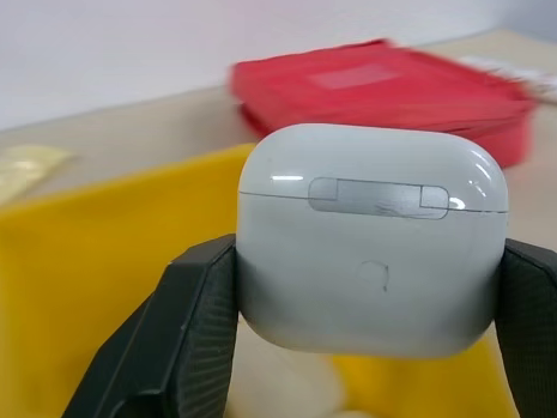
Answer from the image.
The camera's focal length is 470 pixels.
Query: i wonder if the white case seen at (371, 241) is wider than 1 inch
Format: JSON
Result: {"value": true}
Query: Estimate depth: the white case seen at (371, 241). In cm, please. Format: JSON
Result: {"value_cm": 8.5}
